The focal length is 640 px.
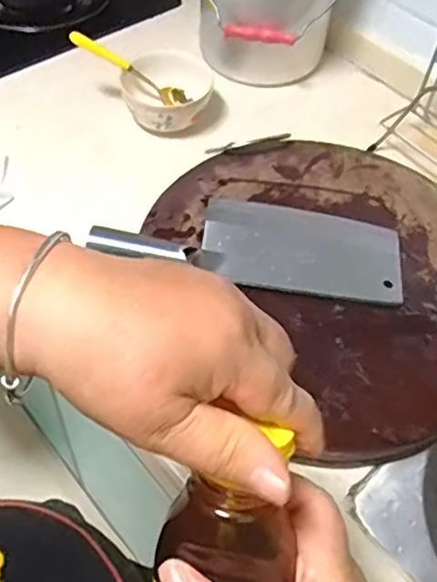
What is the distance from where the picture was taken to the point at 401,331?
0.598m

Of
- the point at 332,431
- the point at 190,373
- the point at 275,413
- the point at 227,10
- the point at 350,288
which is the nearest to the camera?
the point at 190,373

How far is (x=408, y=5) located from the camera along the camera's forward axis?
0.888m

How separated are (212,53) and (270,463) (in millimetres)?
780

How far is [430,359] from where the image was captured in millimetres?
585

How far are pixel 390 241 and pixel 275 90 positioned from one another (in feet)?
1.086

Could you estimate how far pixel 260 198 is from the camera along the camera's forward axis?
0.705 meters

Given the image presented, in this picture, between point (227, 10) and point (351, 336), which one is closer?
point (351, 336)

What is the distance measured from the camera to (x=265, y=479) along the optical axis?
9.17 inches

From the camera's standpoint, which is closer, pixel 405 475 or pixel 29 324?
pixel 29 324

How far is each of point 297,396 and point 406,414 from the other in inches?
13.08

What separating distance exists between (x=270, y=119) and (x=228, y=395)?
26.95 inches

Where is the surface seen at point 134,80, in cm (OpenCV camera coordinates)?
(-11.0, -27.4, 81.3)

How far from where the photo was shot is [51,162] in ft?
2.581

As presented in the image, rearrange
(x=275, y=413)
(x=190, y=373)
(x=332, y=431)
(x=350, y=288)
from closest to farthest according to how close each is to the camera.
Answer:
(x=190, y=373)
(x=275, y=413)
(x=332, y=431)
(x=350, y=288)

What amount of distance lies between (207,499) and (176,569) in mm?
31

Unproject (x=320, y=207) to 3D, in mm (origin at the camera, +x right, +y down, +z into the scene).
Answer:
(113, -92, 701)

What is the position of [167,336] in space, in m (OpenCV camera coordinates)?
(-0.018, 0.016, 0.227)

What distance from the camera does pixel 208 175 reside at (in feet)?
2.349

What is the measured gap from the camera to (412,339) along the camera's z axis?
0.593 m

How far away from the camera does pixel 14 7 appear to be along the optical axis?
1.016 meters

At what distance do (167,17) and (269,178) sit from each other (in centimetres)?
44.0

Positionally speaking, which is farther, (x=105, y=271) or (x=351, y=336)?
(x=351, y=336)
